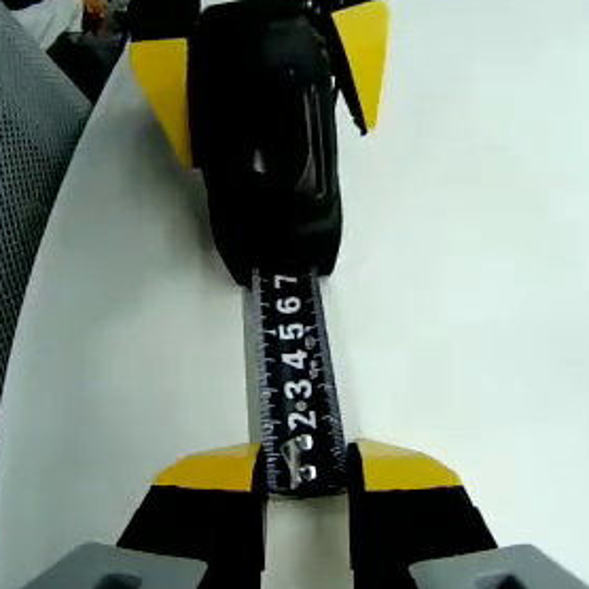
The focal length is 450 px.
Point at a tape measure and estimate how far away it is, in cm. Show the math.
Position in the image: (299, 393)
Edge pixels: (257, 387), (333, 378)
Apparent size = √((333 − 257)² + (387 − 378)²) = 77 px
True size ≈ 2.3 cm
Distance from the camera = focal length × true size ÷ apparent size = 450 × 2.3 ÷ 77 = 13.4 cm
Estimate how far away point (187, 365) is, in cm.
14.8
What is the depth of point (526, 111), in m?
0.230
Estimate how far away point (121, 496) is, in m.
0.118
